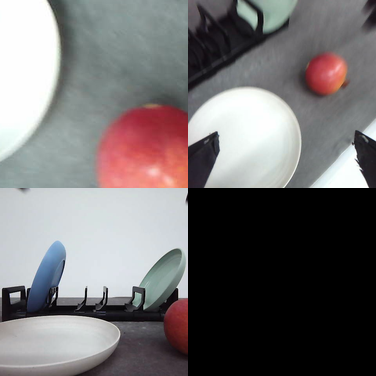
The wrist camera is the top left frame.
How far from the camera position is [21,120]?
12.86 inches

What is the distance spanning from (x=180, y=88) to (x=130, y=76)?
0.043 m

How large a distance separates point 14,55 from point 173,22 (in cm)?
15.1

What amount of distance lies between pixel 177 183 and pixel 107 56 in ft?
0.464

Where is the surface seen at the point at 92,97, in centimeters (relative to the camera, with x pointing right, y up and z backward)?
(-0.1, -0.3, -31.4)

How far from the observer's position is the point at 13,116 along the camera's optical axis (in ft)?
1.094

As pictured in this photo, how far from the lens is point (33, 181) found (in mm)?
320

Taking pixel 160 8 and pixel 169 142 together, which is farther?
pixel 160 8

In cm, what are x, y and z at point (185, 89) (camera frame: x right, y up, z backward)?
(7.3, 0.3, -28.7)

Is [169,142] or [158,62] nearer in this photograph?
[169,142]

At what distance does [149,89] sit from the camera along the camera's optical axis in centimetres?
29.7

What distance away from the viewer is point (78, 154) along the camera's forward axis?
309 mm

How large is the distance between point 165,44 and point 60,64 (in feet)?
0.318

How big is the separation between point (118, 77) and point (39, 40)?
8.5cm

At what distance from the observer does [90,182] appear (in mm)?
301

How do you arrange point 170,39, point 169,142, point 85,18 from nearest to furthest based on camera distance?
point 169,142, point 170,39, point 85,18

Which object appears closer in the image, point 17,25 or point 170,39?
point 170,39

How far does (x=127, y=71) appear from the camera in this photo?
0.307 m

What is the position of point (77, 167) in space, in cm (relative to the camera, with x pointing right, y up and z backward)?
(-1.5, -6.5, -30.8)

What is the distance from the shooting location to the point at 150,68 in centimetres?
30.0

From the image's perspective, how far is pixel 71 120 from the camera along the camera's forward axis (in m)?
0.318

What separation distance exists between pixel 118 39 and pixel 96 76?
3.7 cm

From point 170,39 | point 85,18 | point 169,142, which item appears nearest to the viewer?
point 169,142
